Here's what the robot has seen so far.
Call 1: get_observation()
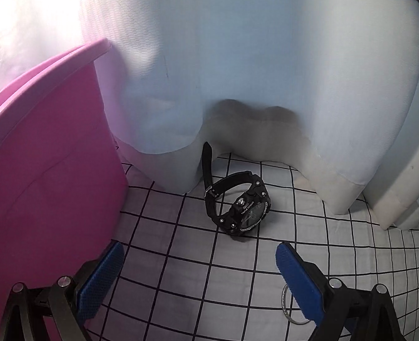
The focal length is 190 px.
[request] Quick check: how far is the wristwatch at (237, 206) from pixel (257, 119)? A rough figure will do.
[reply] The real-world distance between the wristwatch at (237, 206) and pixel (257, 119) is approximately 12 centimetres.
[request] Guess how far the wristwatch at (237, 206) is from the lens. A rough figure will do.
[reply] The camera is separated from the wristwatch at (237, 206) by 17 centimetres.
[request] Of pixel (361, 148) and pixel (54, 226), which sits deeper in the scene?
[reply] Of the pair pixel (361, 148) and pixel (54, 226), the one farther out is pixel (361, 148).
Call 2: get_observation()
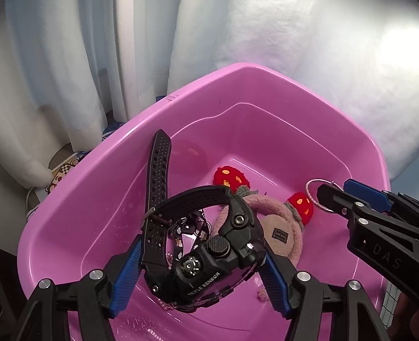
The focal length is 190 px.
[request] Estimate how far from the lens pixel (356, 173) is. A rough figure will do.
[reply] The distance between the lens and pixel (356, 173) is 22 centimetres.
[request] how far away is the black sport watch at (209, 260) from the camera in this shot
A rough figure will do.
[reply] Relative to the camera, the black sport watch at (209, 260) sits at a depth of 8 centimetres.
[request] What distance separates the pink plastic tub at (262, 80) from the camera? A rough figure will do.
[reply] The camera's distance to the pink plastic tub at (262, 80) comes out to 25 centimetres.
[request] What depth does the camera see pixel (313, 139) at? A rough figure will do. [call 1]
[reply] From the lens, pixel (313, 139) is about 20 centimetres away.
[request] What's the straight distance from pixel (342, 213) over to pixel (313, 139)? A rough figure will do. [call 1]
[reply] The distance separating pixel (342, 213) and pixel (313, 139) is roughly 11 centimetres.
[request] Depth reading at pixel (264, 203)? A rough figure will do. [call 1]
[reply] Pixel (264, 203) lies at roughly 18 centimetres from the camera.
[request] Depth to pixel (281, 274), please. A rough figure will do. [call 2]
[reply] The camera's distance to pixel (281, 274) comes out to 7 centimetres.
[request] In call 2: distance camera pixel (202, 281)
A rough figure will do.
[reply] Pixel (202, 281) sits 8 centimetres from the camera.
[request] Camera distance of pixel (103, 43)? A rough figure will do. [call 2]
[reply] Seen from the camera, pixel (103, 43) lies at a depth of 28 centimetres.
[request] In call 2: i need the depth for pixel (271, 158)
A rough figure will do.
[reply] Pixel (271, 158) lies at roughly 34 centimetres from the camera.
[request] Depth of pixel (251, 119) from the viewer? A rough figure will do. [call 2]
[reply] The range from the camera to pixel (251, 119) is 30 centimetres.
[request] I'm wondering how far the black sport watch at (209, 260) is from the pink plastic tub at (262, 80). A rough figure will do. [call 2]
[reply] Between the pink plastic tub at (262, 80) and the black sport watch at (209, 260), the distance is 26 centimetres.
